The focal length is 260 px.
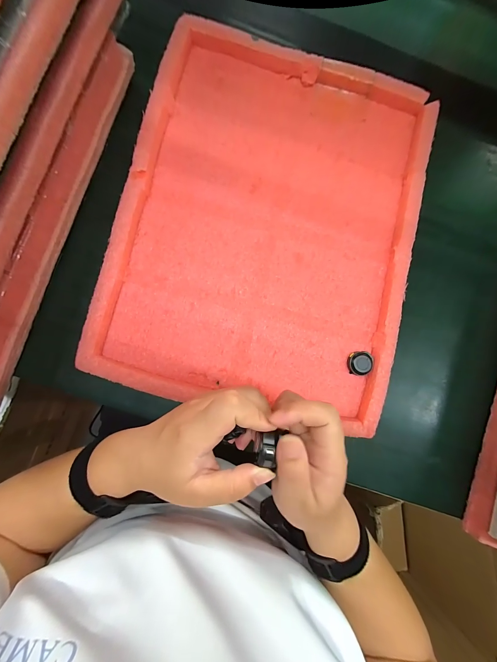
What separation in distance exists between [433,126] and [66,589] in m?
0.601

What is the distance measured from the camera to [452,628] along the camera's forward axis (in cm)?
71.5

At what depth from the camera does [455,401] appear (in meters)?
0.369

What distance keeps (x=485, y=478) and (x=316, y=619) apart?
0.910ft

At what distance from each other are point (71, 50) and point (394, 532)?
4.689 ft

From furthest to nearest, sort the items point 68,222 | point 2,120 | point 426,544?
point 426,544 > point 68,222 > point 2,120

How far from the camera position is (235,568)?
0.689 ft

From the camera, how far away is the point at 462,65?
2.014 ft

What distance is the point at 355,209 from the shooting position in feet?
1.131

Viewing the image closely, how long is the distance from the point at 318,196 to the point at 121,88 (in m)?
0.287

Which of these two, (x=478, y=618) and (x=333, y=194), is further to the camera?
(x=478, y=618)

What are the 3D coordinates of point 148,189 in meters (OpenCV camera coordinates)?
(-0.123, -0.174, 0.319)

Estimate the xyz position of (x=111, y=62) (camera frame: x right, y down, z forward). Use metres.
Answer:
(-0.161, -0.315, 0.304)

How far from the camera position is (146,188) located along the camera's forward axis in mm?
313

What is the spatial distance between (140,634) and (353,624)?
18.7 cm

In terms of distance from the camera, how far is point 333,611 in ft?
0.727

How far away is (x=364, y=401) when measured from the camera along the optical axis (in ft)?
1.057

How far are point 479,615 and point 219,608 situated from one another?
3.042 ft

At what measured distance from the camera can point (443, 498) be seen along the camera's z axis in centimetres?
34.5

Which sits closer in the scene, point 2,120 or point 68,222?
point 2,120

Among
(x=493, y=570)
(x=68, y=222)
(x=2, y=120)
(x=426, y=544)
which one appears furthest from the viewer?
(x=426, y=544)

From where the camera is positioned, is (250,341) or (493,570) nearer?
(250,341)

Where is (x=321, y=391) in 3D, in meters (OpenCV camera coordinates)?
(0.092, 0.077, 0.326)
